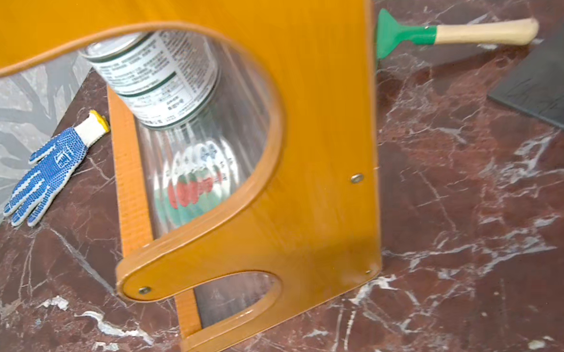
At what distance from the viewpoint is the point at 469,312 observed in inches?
10.23

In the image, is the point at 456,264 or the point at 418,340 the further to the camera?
the point at 456,264

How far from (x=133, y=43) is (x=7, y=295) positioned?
0.43 meters

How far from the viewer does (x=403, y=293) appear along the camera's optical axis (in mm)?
278

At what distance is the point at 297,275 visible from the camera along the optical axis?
229 millimetres

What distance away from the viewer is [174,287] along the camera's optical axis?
179mm

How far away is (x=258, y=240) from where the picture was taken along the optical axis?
17.9cm

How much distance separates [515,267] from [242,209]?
23.6 cm

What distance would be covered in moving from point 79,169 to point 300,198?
0.47 m

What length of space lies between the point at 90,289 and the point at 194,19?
39.3 cm

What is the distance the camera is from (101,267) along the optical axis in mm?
381

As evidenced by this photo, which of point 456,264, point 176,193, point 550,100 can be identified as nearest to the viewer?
point 176,193

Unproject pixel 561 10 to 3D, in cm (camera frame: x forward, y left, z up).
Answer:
(39.4, -28.1, 15.2)

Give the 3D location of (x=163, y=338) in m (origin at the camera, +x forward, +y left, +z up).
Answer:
(0.311, 0.125, -0.159)

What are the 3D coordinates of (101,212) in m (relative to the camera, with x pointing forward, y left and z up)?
(0.433, 0.257, -0.048)

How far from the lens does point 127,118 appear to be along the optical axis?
253 mm

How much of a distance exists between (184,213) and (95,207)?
281 mm

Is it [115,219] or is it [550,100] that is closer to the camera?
[550,100]

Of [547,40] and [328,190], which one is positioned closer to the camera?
[328,190]

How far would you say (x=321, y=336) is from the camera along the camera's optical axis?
276 mm

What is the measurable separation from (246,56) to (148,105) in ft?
0.47

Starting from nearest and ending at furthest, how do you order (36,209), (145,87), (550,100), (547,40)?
1. (145,87)
2. (550,100)
3. (547,40)
4. (36,209)

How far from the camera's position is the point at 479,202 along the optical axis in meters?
0.30
